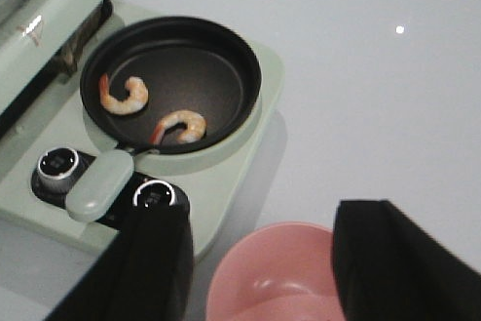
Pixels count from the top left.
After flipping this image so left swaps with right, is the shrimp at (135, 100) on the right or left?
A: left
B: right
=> B
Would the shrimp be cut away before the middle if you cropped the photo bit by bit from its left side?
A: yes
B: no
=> A
